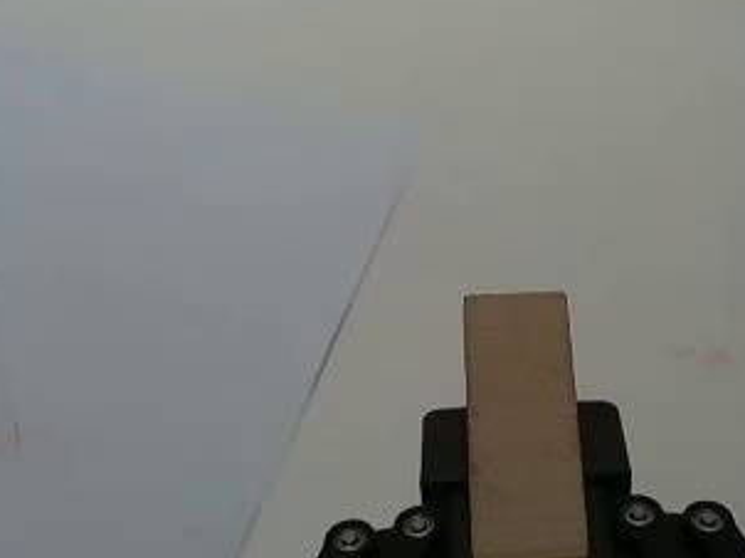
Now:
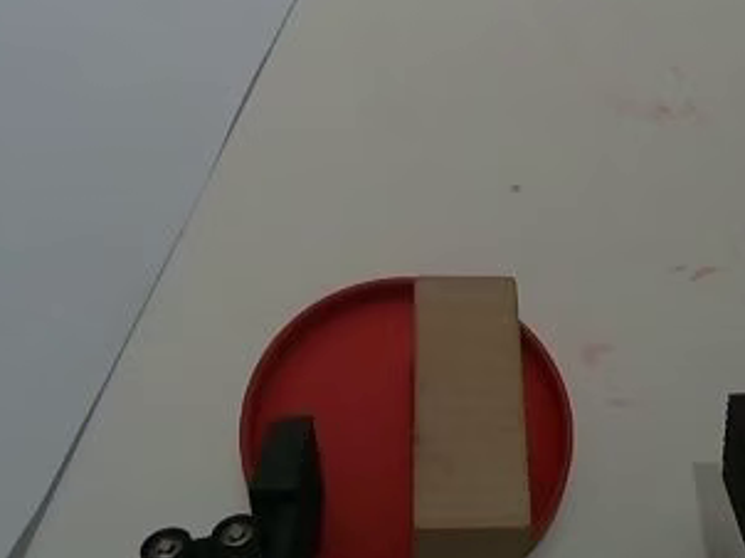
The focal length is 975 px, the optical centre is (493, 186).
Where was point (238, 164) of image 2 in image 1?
[318, 422]
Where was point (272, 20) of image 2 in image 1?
[352, 274]
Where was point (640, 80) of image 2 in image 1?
[697, 323]
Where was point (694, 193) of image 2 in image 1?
out of view
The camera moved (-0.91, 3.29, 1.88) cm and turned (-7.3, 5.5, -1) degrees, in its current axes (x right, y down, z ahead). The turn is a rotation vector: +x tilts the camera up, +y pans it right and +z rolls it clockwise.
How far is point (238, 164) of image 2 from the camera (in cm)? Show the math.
In image 1: (318, 422)
Lens distortion: small
With the camera's turn undone = (318, 422) rotated by (7.3, -5.5, 1) degrees = (221, 294)
Parallax in y = 294 - 164 = 130 px
Pixels from centre = 294 - 186 = 108 px
Depth = (focal length * move down - pixels from centre * move ahead) / parallax = (975 * 3.29 - 108 * 1.88) / 130 = (3207.75 - 203.04) / 130 = 3004.71 / 130 = 23.1 cm
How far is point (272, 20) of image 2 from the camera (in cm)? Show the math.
In image 1: (352, 274)
Lens distortion: small
With the camera's turn undone = (352, 274) rotated by (7.3, -5.5, 1) degrees = (255, 147)
Parallax in y = 147 - 20 = 127 px
Pixels from centre = 147 - 186 = -39 px
Depth = (focal length * move down - pixels from centre * move ahead) / parallax = (975 * 3.29 - (-39) * 1.88) / 127 = (3207.75 - (-73.32)) / 127 = 3281.07 / 127 = 25.8 cm
